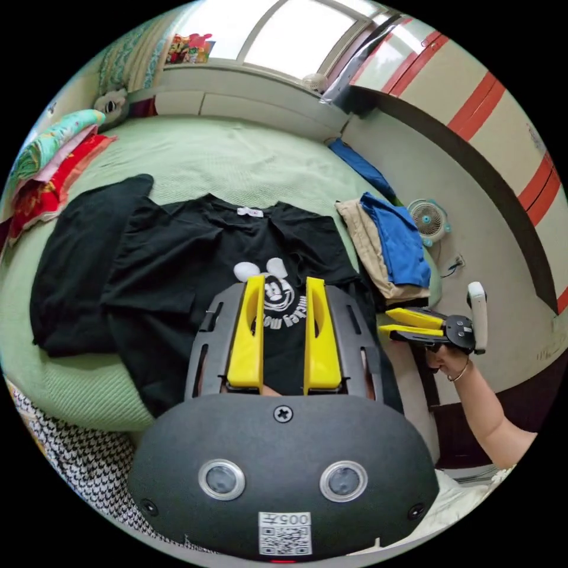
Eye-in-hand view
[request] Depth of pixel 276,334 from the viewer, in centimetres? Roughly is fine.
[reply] 32 centimetres.
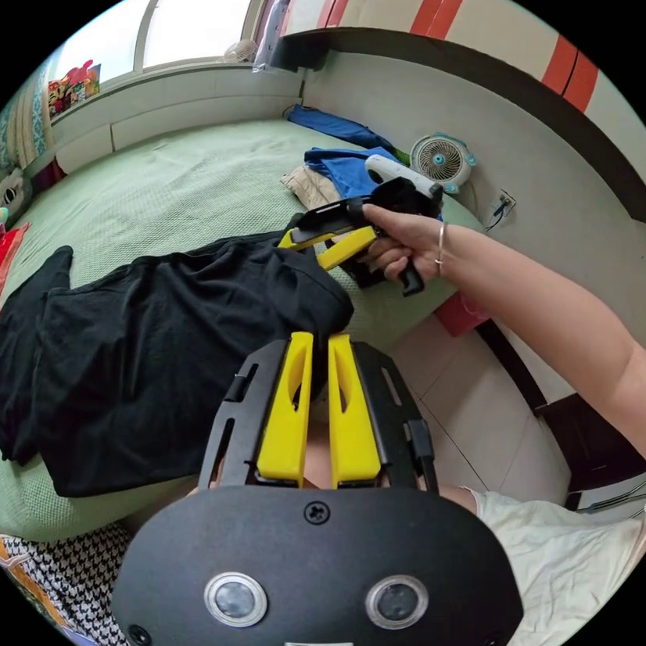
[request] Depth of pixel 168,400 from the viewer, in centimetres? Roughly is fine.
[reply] 27 centimetres.
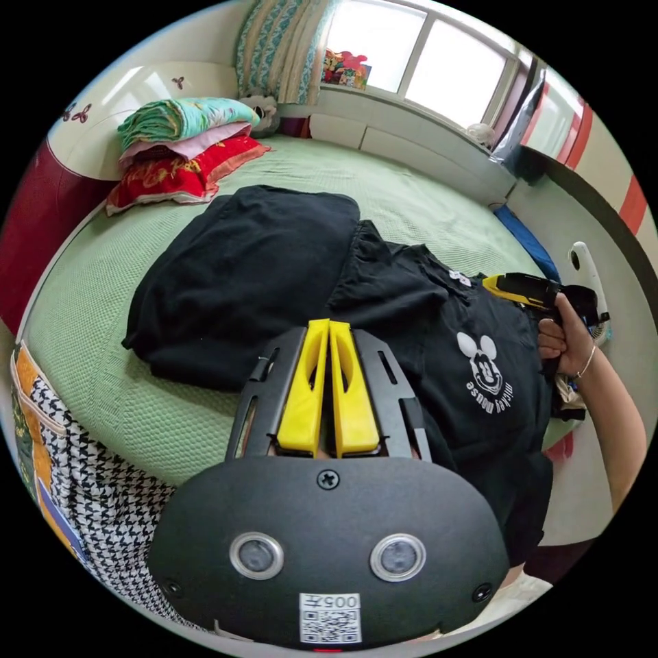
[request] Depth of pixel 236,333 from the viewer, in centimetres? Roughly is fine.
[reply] 21 centimetres.
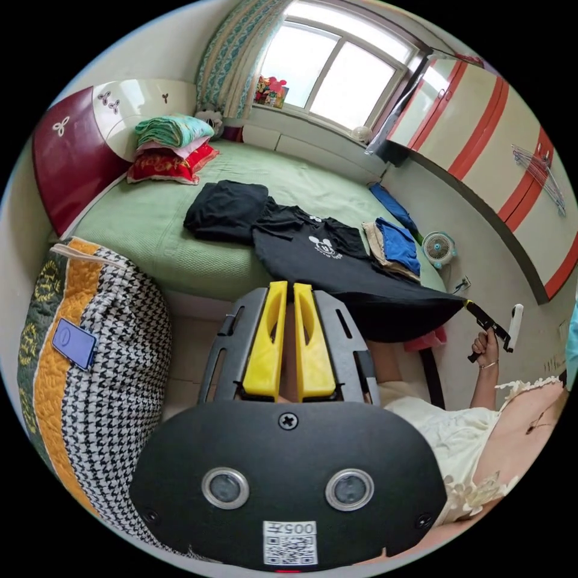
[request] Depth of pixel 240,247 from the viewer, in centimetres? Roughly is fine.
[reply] 61 centimetres.
